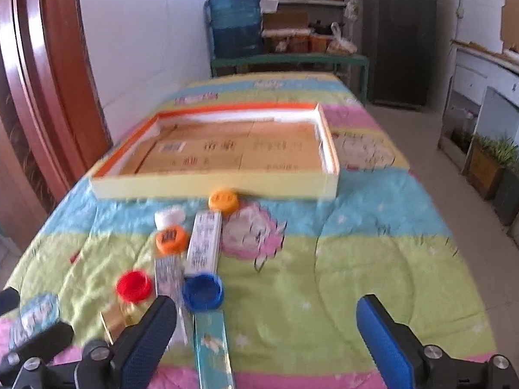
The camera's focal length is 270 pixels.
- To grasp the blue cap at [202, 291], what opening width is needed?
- approximately 3.0 cm
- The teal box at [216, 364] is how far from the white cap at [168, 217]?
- approximately 14.7 cm
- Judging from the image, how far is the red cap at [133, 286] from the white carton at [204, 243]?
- approximately 7.3 cm
